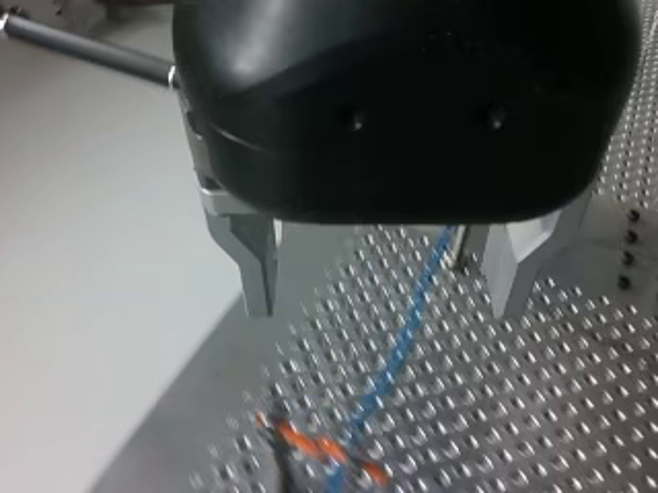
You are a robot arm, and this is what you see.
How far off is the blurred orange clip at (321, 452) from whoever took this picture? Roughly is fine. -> about 14 inches
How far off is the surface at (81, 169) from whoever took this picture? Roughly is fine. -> about 67 inches
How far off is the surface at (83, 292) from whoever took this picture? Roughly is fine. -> about 55 inches
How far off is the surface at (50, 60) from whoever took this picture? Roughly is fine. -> about 84 inches
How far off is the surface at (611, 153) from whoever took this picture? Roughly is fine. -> about 24 inches
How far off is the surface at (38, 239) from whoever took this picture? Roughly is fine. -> about 59 inches
